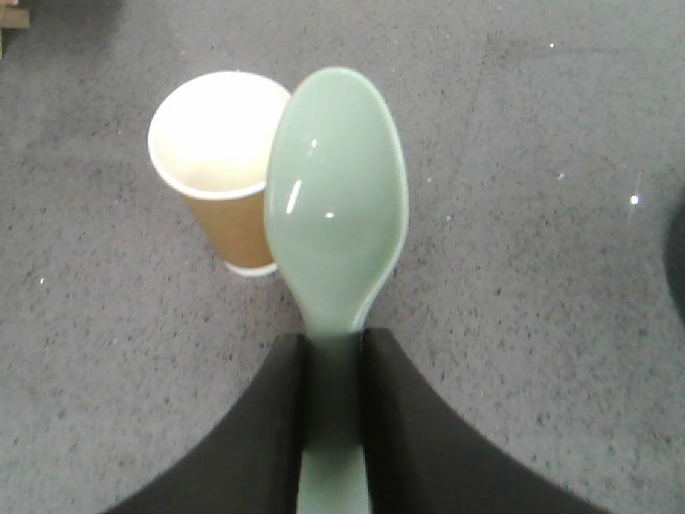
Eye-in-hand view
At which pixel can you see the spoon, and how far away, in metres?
x=337, y=205, 0.134 metres

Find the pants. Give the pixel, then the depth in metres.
no pants visible

